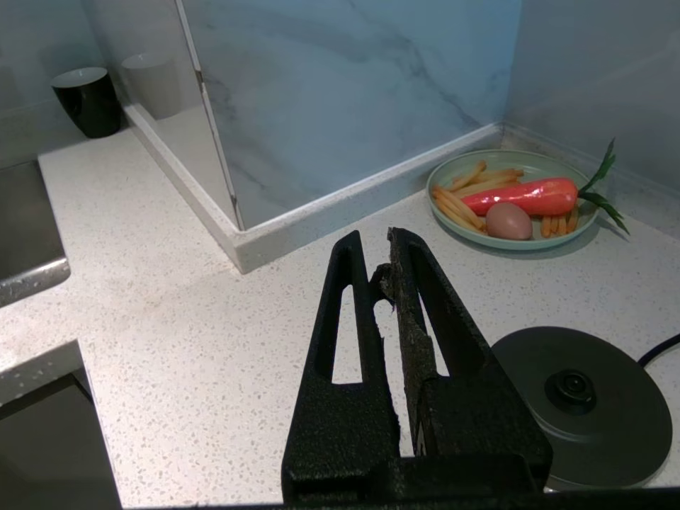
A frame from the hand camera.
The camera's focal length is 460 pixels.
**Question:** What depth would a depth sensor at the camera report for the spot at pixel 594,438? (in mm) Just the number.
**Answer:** 328

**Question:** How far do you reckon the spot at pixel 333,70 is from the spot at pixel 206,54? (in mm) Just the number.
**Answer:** 129

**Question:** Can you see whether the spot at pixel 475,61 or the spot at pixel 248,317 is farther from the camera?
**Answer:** spot at pixel 475,61

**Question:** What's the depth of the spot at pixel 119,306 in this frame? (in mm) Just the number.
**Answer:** 494

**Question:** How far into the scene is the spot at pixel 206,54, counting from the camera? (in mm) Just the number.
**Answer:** 385

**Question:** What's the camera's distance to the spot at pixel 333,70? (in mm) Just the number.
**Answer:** 458

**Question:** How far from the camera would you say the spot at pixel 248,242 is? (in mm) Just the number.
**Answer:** 498

